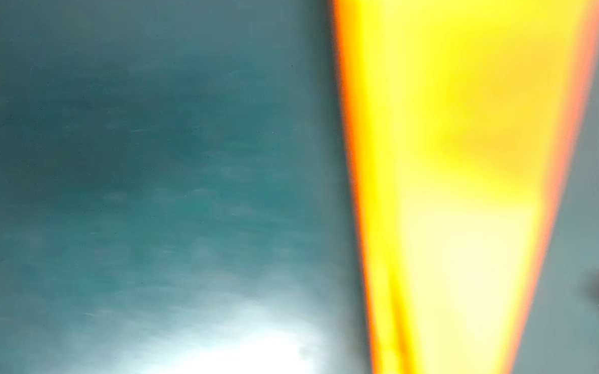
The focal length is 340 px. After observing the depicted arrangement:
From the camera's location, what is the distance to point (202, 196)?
0.180m

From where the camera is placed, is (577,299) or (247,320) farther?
(577,299)

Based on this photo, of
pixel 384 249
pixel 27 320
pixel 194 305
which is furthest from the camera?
pixel 384 249

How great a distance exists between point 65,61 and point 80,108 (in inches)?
0.73

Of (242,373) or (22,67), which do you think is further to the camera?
(242,373)

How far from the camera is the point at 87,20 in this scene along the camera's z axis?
0.160 m

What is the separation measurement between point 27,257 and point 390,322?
8.18 inches

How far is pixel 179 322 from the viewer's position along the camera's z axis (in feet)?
0.569

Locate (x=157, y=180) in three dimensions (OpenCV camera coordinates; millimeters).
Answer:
(-69, -2, 171)

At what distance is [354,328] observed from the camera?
22.5 cm

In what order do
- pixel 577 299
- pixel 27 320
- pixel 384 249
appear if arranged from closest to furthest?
pixel 27 320 < pixel 384 249 < pixel 577 299

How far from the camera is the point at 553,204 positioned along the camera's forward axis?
0.347 m

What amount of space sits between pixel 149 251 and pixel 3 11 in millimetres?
106

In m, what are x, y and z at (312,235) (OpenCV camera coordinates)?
(0.009, 0.029, 0.210)

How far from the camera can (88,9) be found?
0.160 meters

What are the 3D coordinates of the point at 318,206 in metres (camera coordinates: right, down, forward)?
(0.013, 0.012, 0.213)

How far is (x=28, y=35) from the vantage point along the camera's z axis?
0.150 meters

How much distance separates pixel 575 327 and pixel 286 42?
1.464 ft

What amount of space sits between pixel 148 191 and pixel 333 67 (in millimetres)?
129

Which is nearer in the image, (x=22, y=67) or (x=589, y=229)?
(x=22, y=67)

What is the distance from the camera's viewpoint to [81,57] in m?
0.158

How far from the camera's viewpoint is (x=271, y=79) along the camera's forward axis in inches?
7.85

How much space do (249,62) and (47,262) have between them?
132 mm
